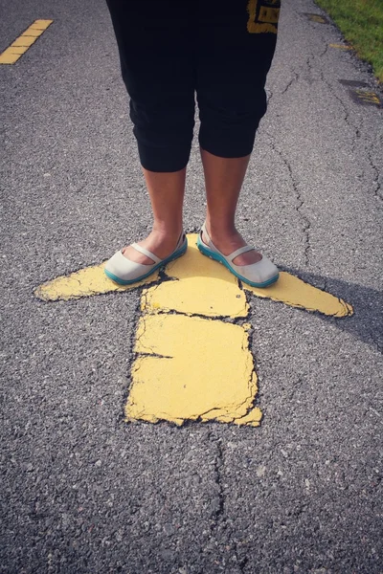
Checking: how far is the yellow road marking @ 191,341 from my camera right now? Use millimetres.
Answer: 1326mm
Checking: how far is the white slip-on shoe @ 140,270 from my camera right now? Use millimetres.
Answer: 1439mm
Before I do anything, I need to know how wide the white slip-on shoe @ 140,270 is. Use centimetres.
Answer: 9.4cm
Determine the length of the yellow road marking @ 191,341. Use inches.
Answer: 29.5in
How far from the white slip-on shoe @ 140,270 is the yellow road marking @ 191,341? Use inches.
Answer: 9.6in
